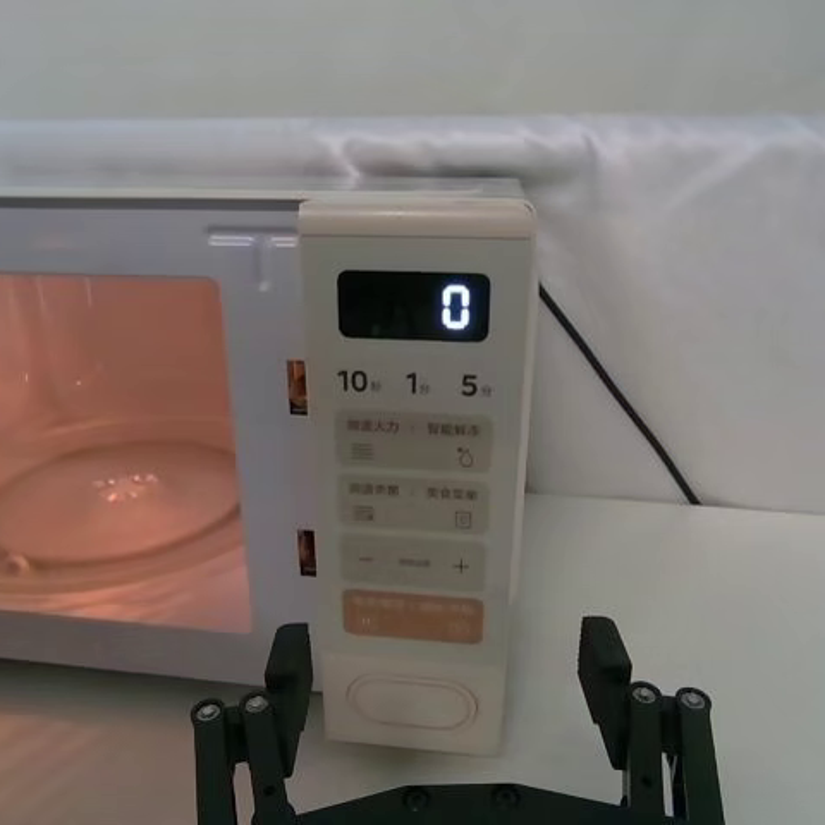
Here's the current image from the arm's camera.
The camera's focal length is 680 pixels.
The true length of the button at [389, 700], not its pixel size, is 56 mm.
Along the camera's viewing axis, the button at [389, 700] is 292 mm out.
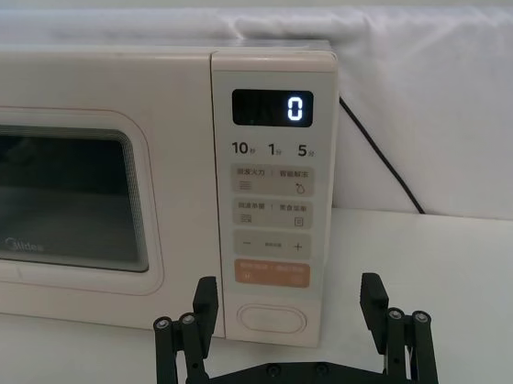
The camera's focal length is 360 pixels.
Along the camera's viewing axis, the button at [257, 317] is 293 mm out.
